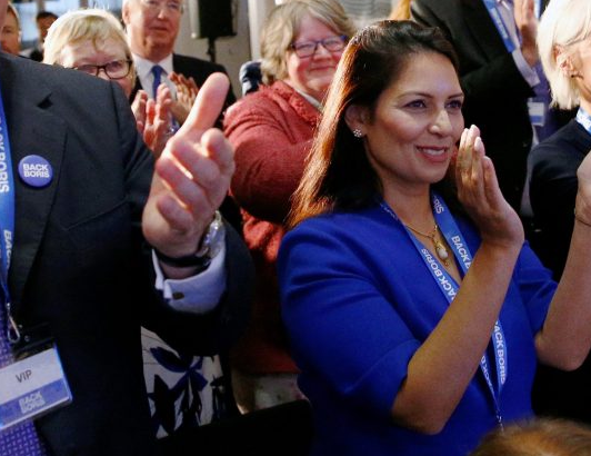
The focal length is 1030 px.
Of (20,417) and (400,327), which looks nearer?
(20,417)

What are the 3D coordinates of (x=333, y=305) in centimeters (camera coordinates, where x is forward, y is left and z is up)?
(162, -6, -12)

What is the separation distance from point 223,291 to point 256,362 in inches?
50.1

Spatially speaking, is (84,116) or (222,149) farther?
(84,116)

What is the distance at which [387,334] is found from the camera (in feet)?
5.21

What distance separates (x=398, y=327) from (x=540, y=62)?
158 centimetres

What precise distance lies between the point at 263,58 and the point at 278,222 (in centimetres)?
60

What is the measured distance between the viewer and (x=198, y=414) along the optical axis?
2.35 meters

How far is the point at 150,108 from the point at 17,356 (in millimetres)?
859

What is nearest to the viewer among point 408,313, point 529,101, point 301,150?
point 408,313

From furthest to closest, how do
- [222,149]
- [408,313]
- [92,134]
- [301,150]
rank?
[301,150] > [408,313] > [92,134] > [222,149]

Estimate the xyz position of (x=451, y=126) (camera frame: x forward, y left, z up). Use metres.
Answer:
(1.86, -0.28, 0.18)

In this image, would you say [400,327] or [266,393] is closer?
[400,327]

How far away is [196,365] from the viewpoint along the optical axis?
7.74 feet

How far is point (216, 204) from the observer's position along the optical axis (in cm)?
118

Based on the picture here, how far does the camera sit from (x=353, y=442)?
64.6 inches

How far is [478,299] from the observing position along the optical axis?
1553 millimetres

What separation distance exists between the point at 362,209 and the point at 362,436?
15.8 inches

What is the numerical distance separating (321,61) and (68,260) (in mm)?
1592

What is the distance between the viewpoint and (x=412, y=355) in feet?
5.16

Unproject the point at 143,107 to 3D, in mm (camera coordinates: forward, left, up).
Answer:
(2446, 363, 289)

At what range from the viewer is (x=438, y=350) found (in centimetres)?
154

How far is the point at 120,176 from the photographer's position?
138 cm
